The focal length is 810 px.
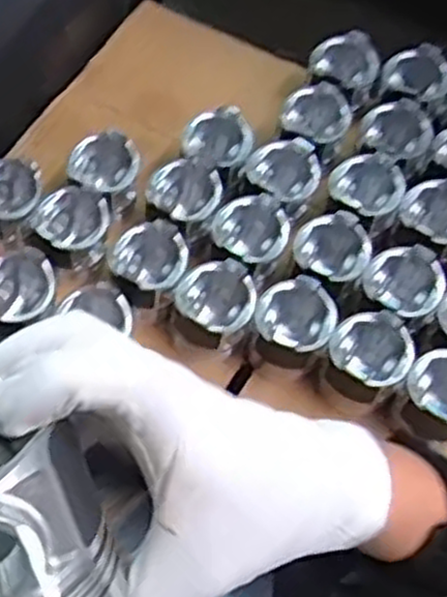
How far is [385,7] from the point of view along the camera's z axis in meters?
1.669

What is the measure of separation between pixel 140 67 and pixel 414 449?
875 millimetres

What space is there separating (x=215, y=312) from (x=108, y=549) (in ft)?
2.047

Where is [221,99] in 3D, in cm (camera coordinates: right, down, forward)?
(-0.4, -26.2, 110.5)

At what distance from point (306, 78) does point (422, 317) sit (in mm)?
356

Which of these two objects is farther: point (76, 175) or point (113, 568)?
point (76, 175)

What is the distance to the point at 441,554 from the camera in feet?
1.126

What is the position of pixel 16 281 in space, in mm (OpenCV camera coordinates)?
(-224, -18, 860)

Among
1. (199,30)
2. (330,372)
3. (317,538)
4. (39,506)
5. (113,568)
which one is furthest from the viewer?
(199,30)

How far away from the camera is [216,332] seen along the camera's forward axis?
32.60 inches

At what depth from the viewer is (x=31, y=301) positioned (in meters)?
0.838

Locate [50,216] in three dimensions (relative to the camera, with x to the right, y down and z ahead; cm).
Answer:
(-19.3, -9.1, 89.5)

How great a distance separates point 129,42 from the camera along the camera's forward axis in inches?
44.50

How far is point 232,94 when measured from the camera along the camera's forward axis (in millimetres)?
1102

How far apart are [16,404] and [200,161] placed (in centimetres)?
71.7

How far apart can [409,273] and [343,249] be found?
7.5 cm

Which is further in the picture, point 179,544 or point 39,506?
point 179,544

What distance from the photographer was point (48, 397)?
23.9 cm

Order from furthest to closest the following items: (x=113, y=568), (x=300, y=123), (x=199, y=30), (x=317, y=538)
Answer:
(x=199, y=30) → (x=300, y=123) → (x=317, y=538) → (x=113, y=568)

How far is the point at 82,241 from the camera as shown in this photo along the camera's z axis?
2.856 ft

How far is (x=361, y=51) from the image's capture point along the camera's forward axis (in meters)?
1.041

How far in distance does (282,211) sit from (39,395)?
69.2 centimetres

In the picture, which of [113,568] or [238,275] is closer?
[113,568]
